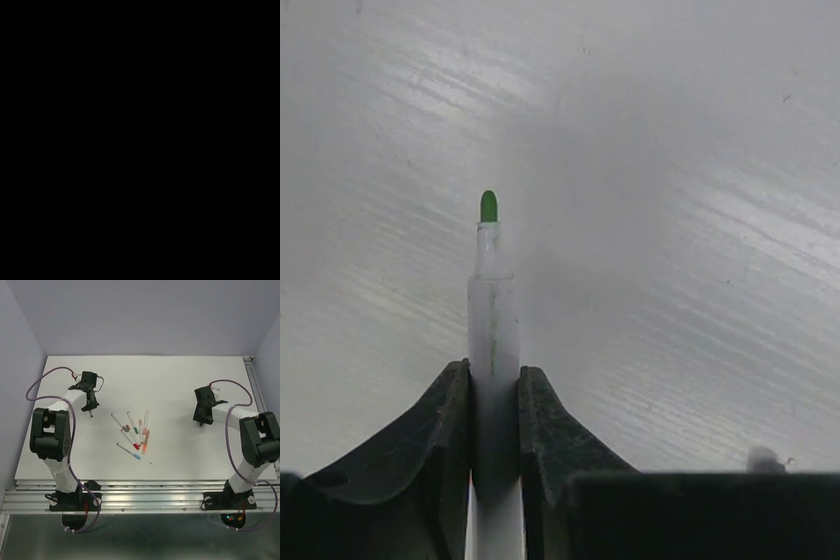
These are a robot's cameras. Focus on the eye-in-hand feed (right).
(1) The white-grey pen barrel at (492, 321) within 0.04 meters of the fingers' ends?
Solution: yes
